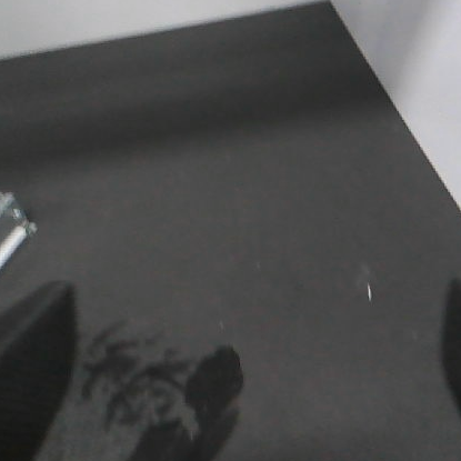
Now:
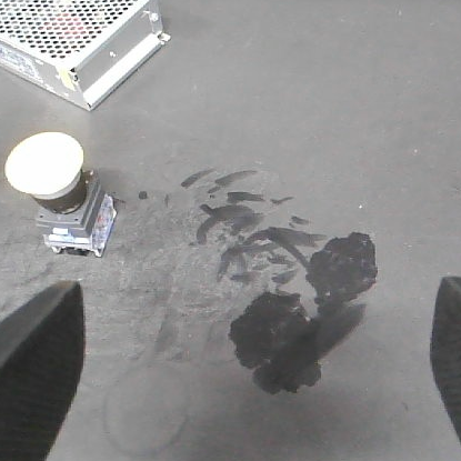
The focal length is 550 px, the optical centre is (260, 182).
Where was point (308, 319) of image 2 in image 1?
[191, 437]
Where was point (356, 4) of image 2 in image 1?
[191, 161]
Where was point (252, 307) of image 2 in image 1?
[141, 442]
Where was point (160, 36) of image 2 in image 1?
[26, 226]
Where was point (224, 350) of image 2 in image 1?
out of view
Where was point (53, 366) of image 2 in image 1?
on the gripper
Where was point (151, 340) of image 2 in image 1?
out of view
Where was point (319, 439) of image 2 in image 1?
out of view
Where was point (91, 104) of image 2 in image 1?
out of view
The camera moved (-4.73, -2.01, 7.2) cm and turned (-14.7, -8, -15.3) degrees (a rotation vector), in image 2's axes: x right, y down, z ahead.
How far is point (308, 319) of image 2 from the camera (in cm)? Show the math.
Same point in image 1: (191, 437)
Lens distortion: small
With the camera's turn undone = (191, 437) rotated by (14.7, 8, 15.3) degrees = (229, 265)
Parallax in x = 229 - 308 = -79 px
Pixels from centre = 229 - 260 = -31 px
Depth = (focal length * move right - pixels from centre * move ahead) / parallax = (550 * (-4.73) - (-31) * 7.2) / (-79) = (-2601.5 - (-223.2)) / (-79) = -2378.3 / (-79) = 30.1 cm
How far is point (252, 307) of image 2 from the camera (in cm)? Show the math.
Same point in image 1: (141, 442)
Lens distortion: small
With the camera's turn undone = (141, 442) rotated by (14.7, 8, 15.3) degrees = (185, 256)
Parallax in x = 185 - 252 = -67 px
Pixels from centre = 185 - 260 = -75 px
Depth = (focal length * move right - pixels from centre * move ahead) / parallax = (550 * (-4.73) - (-75) * 7.2) / (-67) = (-2601.5 - (-540)) / (-67) = -2061.5 / (-67) = 30.8 cm
